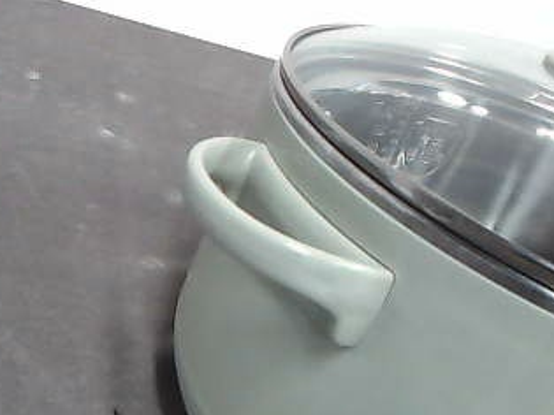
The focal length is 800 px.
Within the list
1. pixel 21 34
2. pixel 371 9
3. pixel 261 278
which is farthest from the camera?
pixel 371 9

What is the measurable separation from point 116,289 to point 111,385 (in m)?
0.067

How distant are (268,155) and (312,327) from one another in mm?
59

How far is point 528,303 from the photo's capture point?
0.197m

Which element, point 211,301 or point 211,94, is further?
point 211,94

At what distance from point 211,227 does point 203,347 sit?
0.074 metres

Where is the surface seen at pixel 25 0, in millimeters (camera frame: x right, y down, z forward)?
(-213, -174, 691)

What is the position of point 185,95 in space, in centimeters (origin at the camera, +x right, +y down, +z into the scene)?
(-7.0, -8.5, 62.3)

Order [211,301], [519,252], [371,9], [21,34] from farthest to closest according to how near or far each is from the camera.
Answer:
[371,9]
[21,34]
[211,301]
[519,252]

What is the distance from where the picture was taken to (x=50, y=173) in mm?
448

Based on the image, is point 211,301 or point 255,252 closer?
point 255,252

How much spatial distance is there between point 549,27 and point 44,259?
654 mm

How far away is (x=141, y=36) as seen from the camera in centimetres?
71.1

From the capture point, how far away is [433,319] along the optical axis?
21.2cm

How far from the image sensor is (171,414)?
312 mm

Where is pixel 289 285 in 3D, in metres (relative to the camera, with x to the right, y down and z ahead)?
(0.003, 0.021, 0.217)

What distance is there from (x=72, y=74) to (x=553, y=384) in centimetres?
46.3

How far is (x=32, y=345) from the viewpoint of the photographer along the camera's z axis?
0.320 metres

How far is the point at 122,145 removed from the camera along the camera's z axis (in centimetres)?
51.1

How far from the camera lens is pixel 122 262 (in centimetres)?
39.4

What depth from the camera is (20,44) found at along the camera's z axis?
60.0cm

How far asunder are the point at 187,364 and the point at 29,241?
132mm

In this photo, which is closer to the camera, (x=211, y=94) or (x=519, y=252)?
(x=519, y=252)
